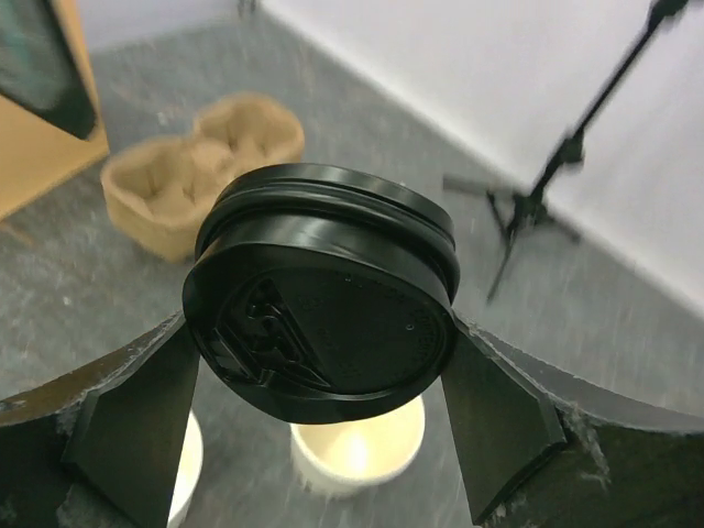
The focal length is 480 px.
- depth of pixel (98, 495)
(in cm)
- 7.8 cm
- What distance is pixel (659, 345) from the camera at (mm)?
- 543 mm
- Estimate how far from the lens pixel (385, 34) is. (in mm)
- 737 mm
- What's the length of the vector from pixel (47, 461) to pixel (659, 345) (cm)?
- 61.7 cm
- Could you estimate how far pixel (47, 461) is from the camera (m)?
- 0.063 m
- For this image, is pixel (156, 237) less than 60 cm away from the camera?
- Yes
